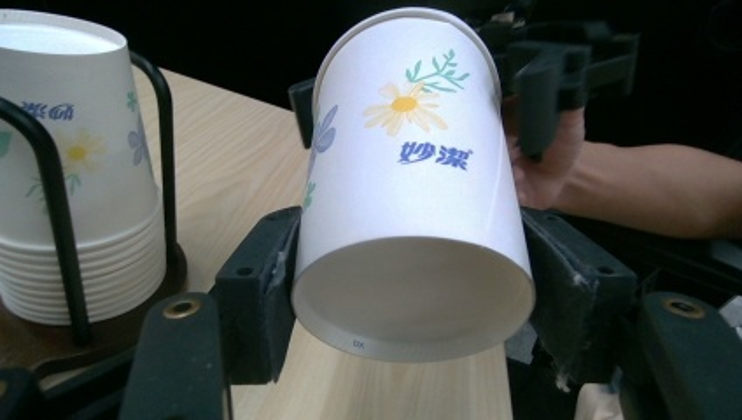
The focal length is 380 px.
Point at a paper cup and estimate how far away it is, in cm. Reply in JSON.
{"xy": [413, 293], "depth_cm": 7.6}
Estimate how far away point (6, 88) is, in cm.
12.8
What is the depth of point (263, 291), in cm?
6.6
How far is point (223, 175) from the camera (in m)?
0.348
